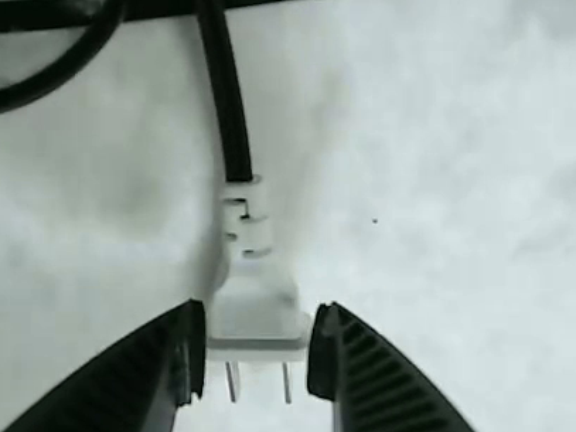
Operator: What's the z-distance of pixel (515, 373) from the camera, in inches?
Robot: 6.1 inches
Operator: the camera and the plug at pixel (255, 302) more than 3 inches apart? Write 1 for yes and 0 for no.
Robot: 1
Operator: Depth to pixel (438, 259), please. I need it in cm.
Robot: 13.8 centimeters
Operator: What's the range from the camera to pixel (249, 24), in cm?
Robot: 11.2 centimeters
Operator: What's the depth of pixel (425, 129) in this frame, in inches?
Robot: 4.8 inches
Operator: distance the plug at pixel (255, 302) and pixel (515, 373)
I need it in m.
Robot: 0.068 meters
